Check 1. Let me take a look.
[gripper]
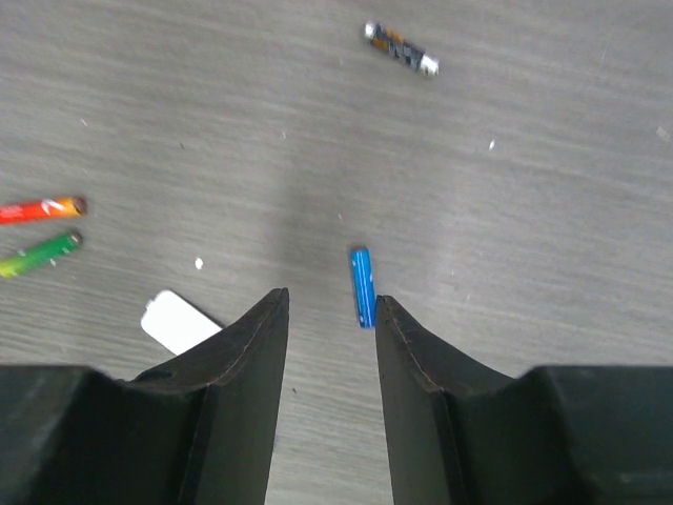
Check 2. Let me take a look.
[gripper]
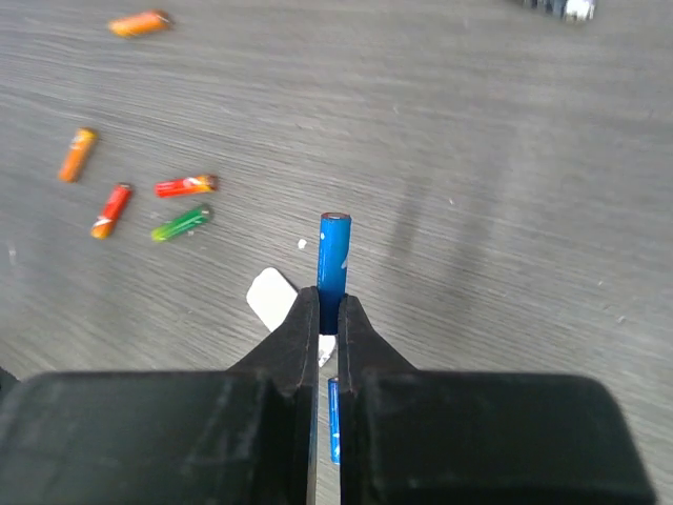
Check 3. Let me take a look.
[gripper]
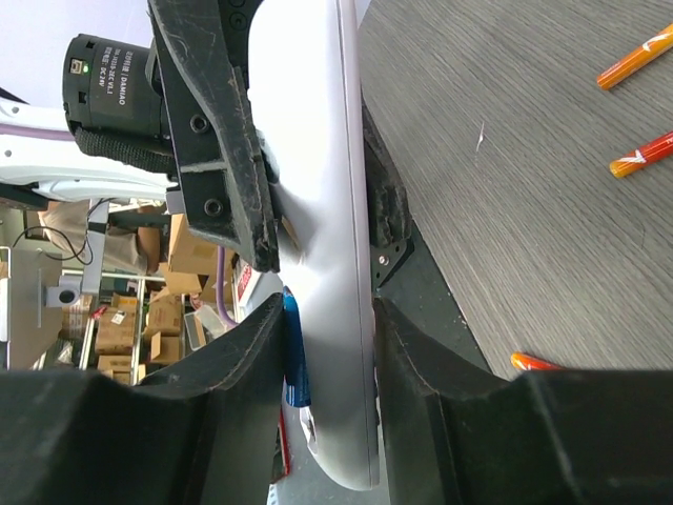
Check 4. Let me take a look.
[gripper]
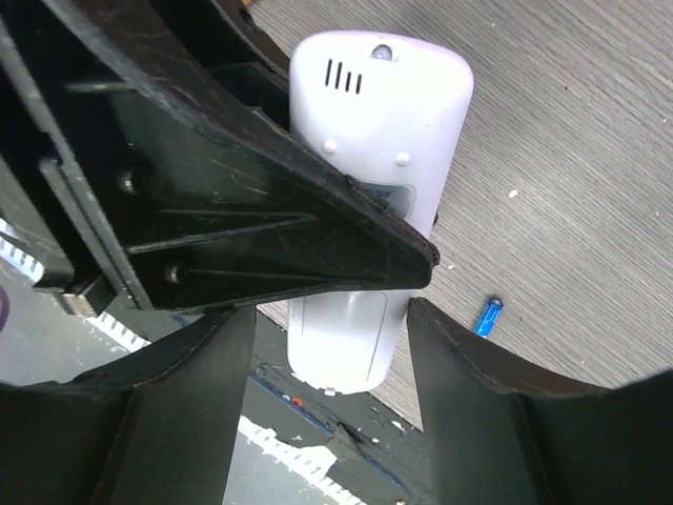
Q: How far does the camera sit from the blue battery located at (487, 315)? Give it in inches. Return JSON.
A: {"value_in": 11.0}
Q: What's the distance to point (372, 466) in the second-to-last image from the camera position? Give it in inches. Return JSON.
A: {"value_in": 4.9}
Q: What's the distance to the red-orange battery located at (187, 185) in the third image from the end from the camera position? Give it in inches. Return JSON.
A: {"value_in": 9.6}
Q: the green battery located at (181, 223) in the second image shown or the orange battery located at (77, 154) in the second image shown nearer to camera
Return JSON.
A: {"value": "green battery"}
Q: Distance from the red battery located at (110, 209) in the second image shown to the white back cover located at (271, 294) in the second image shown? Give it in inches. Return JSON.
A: {"value_in": 5.4}
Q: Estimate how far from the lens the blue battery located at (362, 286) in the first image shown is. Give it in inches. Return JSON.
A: {"value_in": 8.7}
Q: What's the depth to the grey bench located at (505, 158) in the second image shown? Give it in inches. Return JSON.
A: {"value_in": 7.1}
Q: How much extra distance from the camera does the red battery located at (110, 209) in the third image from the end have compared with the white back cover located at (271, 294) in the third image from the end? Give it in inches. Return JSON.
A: {"value_in": 1.9}
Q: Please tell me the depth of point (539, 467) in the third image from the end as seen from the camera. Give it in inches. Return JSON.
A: {"value_in": 1.2}
